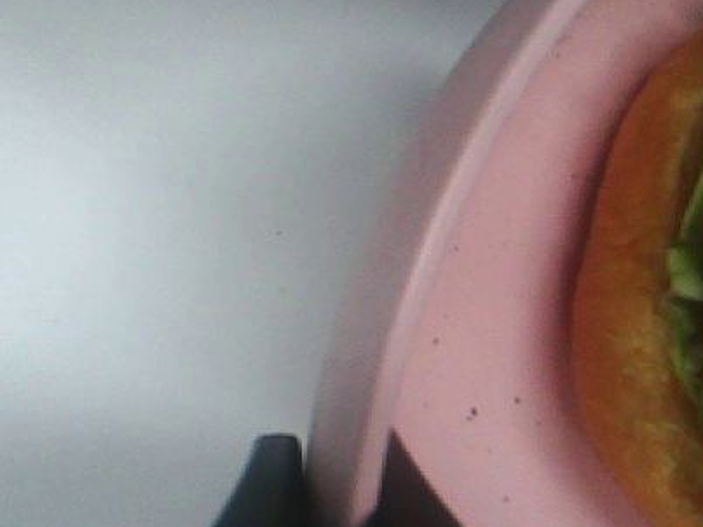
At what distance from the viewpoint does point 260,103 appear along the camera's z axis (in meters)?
0.234

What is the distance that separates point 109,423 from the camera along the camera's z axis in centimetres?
23.0

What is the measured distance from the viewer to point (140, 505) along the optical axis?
24.1 centimetres

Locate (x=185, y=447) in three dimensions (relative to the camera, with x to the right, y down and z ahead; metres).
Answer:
(-0.047, 0.052, 0.245)

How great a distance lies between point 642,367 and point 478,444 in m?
0.028

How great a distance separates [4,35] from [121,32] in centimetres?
2.7

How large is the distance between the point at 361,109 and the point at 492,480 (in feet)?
0.451

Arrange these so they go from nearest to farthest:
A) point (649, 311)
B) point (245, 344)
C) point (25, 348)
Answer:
point (649, 311), point (25, 348), point (245, 344)

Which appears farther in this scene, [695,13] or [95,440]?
[95,440]

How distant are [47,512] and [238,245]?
86 millimetres

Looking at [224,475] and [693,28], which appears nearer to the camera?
[693,28]

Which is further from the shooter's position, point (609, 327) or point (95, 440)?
point (95, 440)

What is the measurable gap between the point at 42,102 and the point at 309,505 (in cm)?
14.0

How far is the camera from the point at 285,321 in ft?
0.832

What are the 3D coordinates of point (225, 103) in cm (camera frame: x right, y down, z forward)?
(-3.3, -4.2, 22.9)

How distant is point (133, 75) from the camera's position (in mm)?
214

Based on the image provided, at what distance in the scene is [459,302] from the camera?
136 millimetres

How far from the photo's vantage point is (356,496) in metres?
0.092

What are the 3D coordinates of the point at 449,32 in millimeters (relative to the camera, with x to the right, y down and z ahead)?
(29, -69, 264)

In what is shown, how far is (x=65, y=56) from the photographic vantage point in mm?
204

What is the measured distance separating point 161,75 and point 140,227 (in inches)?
1.53

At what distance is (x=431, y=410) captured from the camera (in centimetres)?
13.4

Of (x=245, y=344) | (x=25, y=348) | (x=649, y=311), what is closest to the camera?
(x=649, y=311)
